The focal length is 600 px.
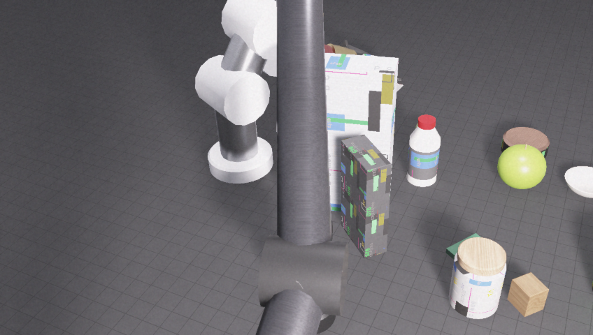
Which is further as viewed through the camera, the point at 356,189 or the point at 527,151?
the point at 527,151

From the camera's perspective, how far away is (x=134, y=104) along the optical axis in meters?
1.39

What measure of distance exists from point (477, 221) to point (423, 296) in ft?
0.66

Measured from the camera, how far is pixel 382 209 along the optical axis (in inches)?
35.74

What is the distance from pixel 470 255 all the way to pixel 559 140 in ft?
1.68

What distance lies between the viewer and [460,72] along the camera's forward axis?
1448 mm

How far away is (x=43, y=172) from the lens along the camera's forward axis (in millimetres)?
1191

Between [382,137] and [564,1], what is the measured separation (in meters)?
1.16

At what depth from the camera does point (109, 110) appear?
137.5 centimetres

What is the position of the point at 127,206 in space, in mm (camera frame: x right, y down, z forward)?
(-308, 71, 1091)

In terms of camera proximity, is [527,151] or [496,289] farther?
[527,151]

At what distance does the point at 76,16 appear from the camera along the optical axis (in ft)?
6.09

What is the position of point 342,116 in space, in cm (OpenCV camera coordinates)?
(7.2, -8.0, 93.3)

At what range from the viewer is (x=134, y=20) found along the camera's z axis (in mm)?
1806

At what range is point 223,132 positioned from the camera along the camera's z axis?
109.6 cm

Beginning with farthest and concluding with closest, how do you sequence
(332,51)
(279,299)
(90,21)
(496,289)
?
(90,21), (332,51), (496,289), (279,299)

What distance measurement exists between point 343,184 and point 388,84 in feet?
0.58
